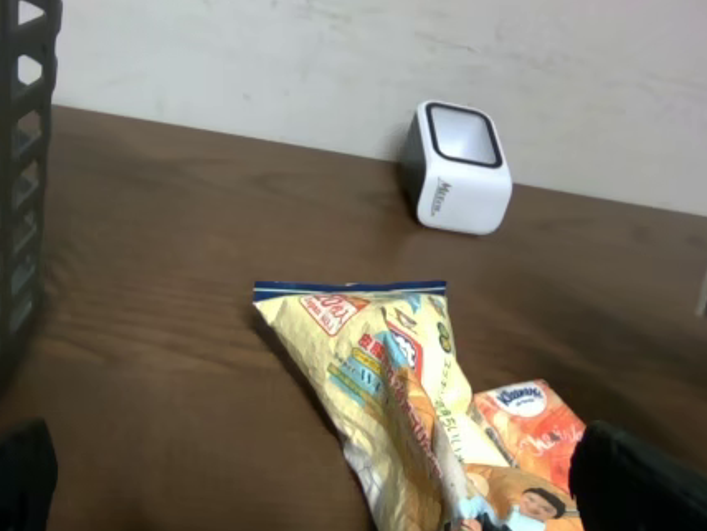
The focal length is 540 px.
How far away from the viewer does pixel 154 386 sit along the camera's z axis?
0.29 m

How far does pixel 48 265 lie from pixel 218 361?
0.14 metres

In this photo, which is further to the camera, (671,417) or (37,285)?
(671,417)

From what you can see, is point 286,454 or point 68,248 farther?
point 68,248

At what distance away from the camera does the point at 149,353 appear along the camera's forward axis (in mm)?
311

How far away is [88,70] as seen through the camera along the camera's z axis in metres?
0.53

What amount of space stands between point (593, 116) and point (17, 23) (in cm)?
62.5

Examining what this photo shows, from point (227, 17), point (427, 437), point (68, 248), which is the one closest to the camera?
point (427, 437)

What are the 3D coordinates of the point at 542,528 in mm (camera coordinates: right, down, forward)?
(75, 105, 220)

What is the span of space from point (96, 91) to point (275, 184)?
21.9 centimetres

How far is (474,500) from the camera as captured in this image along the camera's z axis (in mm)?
215

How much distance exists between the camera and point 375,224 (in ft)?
1.67

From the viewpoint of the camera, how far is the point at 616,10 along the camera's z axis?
57.9cm

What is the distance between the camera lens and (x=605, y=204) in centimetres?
70.7

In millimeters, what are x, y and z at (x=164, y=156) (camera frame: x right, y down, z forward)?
(-185, -107, 511)

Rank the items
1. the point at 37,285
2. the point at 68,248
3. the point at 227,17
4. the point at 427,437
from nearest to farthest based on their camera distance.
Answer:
1. the point at 427,437
2. the point at 37,285
3. the point at 68,248
4. the point at 227,17

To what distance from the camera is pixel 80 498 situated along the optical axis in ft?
0.76

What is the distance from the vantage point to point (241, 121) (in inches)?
23.05

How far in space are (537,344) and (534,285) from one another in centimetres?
8.6

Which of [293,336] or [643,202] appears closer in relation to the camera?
[293,336]

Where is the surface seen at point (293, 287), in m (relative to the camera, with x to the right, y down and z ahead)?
(-0.038, 0.013, 0.329)

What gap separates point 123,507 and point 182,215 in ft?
0.83

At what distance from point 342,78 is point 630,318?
364 millimetres
